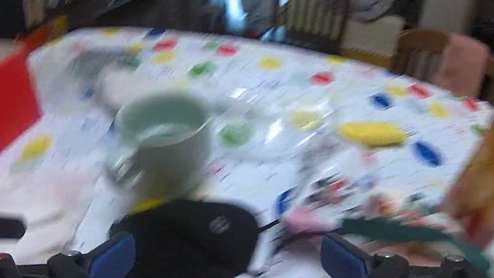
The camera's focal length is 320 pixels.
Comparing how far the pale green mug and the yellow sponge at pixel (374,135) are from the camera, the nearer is the pale green mug.
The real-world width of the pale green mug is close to 8.3 cm.
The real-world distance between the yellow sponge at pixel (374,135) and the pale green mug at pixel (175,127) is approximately 24.0 cm.
